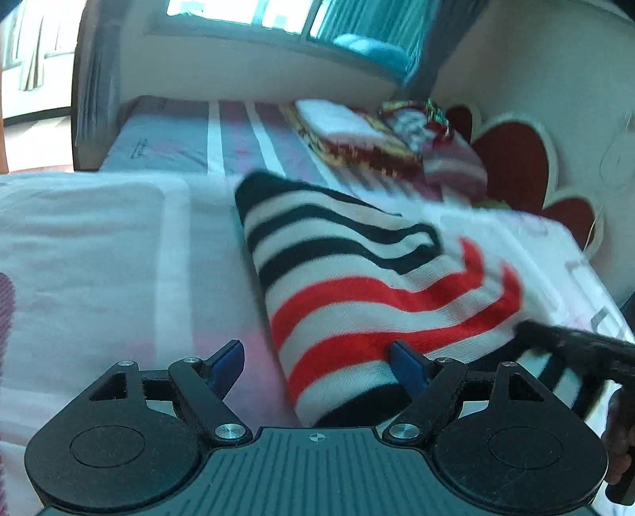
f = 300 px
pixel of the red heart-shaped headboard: (516, 167)
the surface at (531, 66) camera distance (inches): 44
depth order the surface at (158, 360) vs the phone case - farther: not in frame
